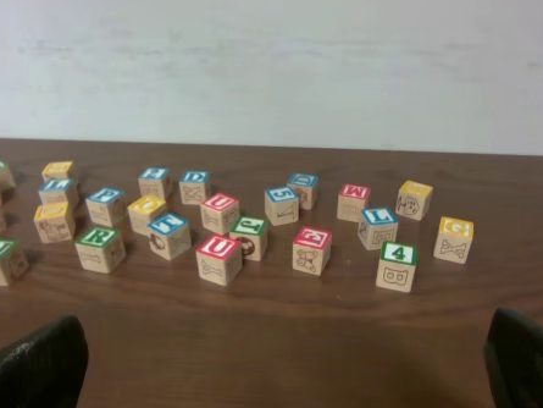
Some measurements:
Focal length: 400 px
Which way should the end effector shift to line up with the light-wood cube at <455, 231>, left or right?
Right.
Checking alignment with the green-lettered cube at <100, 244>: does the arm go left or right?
Left.
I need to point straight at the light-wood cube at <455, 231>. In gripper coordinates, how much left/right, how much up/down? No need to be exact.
Right: 16 centimetres; down: 11 centimetres.
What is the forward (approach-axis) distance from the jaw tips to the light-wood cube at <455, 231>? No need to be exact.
Roughly 26 centimetres.
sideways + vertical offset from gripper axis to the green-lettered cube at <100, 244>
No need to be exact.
Left: 16 centimetres; down: 11 centimetres.
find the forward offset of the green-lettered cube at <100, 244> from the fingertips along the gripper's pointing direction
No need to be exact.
Roughly 24 centimetres.
